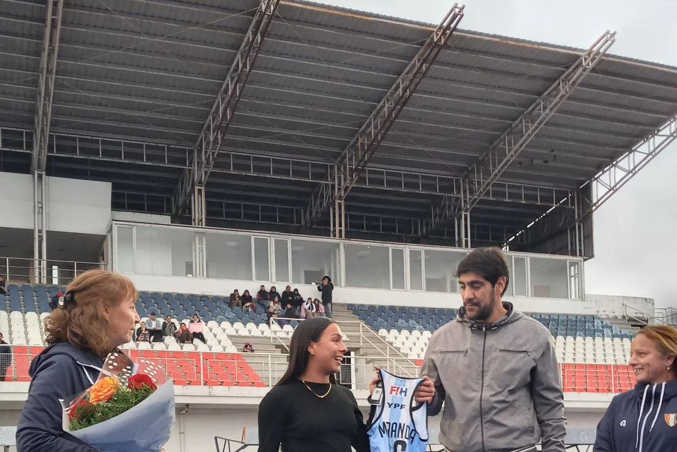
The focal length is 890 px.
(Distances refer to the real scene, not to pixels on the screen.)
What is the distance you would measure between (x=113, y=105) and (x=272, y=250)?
22.6ft

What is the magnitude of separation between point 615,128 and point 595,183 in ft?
11.8

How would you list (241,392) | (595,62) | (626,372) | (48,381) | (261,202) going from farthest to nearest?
(261,202), (595,62), (626,372), (241,392), (48,381)

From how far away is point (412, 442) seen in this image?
4203 millimetres

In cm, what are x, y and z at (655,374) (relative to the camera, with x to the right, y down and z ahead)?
(153, 72, 429)

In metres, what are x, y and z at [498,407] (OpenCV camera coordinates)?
(0.75, 0.85, 4.16)

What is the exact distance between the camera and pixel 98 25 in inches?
881

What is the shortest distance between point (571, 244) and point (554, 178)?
9.58 feet

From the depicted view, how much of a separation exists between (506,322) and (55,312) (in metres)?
2.17

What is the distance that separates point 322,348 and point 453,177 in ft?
91.9

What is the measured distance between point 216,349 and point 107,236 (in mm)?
10111

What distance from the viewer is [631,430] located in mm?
4219

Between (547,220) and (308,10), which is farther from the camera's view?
(547,220)

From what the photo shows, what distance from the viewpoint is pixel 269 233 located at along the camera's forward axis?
2923cm

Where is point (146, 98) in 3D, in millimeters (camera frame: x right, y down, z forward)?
(-5560, -3675, 25719)

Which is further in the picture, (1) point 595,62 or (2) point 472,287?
(1) point 595,62

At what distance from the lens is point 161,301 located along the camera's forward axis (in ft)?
80.2

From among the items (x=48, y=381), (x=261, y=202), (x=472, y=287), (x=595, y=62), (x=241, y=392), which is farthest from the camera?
(x=261, y=202)

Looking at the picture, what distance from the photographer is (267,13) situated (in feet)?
72.3

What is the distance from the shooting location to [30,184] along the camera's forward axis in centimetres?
2720

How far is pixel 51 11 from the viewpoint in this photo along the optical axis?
20.8m

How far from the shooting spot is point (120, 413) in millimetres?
2828

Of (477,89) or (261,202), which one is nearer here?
(477,89)
